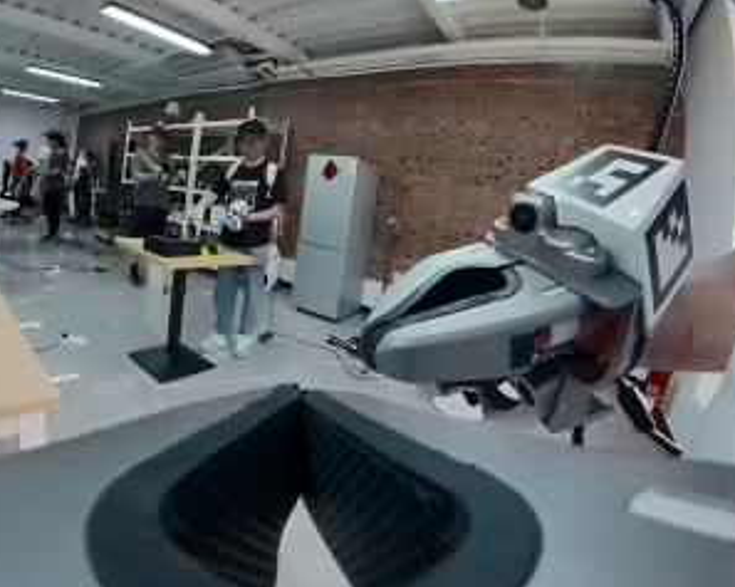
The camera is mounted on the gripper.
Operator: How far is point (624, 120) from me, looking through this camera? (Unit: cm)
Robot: That's 268.4 cm.
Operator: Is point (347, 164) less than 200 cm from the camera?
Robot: no
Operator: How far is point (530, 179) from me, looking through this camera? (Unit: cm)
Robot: Somewhere near 310.0 cm.
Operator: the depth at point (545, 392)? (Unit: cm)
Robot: Around 21.5 cm.
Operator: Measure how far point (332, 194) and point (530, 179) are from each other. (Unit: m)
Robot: It's about 1.756 m.
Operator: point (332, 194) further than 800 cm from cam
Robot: no
